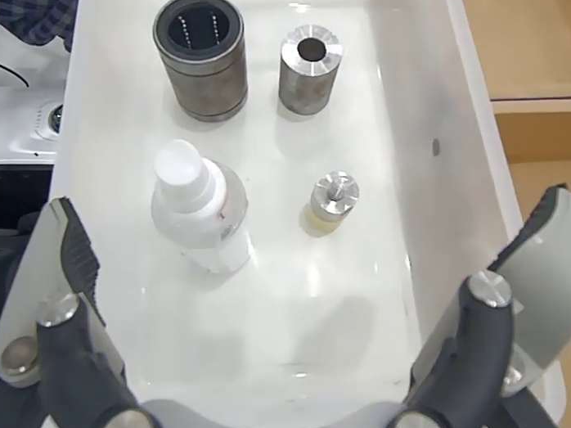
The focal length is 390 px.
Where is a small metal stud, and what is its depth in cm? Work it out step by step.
Position in the image: (332, 200)
Opposite edges: (315, 185), (352, 208)
Span in the image = √((352 − 315)² + (208 − 185)²) = 44 px
Physical span ≈ 2.4 cm
Depth = focal length × physical span ÷ span in the image = 390 × 2.4 ÷ 44 = 21.3 cm
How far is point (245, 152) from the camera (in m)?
0.274
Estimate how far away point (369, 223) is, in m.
0.262
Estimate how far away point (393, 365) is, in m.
0.235
